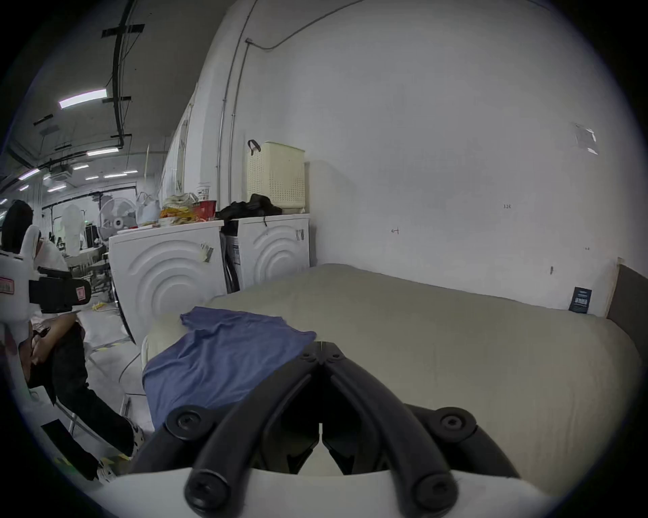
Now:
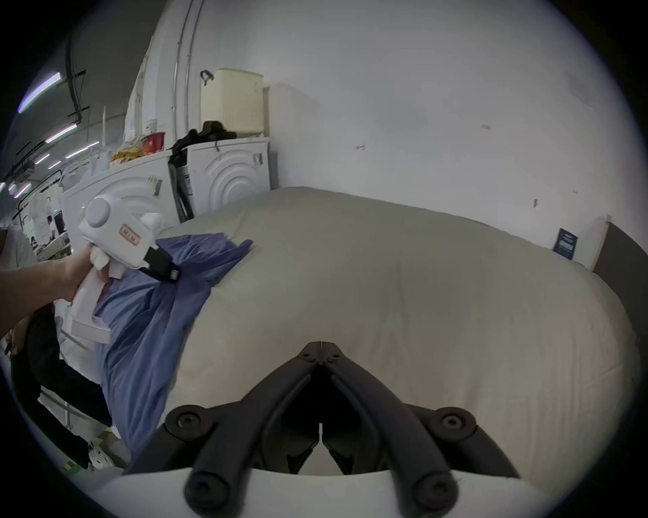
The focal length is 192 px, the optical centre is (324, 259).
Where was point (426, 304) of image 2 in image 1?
[454, 390]
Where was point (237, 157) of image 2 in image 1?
[282, 232]
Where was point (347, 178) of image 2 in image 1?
[382, 258]
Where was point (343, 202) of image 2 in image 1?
[381, 286]
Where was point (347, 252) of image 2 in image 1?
[394, 347]
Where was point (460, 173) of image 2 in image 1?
[484, 252]
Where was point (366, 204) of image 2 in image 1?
[402, 288]
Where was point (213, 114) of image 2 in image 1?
[259, 186]
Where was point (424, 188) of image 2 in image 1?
[452, 268]
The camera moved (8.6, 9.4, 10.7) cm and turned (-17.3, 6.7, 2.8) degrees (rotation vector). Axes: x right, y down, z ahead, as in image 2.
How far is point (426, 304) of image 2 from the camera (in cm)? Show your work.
In image 1: (454, 390)
Lens distortion: too large to triangulate
Depth ≈ 27.8 cm
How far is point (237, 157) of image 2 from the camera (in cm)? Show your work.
In image 1: (282, 232)
Lens distortion: too large to triangulate
Depth ≈ 91.4 cm
